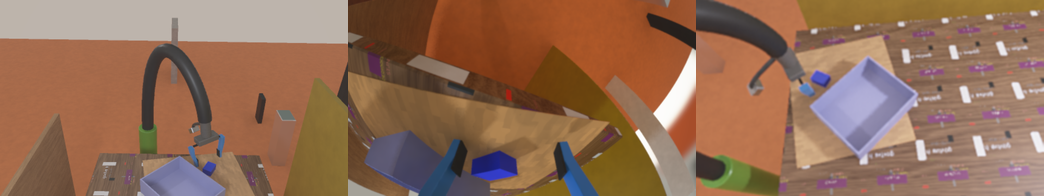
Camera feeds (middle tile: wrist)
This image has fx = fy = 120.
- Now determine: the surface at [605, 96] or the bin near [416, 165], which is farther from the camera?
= surface at [605, 96]
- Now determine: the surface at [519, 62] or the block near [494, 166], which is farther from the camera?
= surface at [519, 62]
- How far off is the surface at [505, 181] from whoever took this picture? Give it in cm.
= 25.2
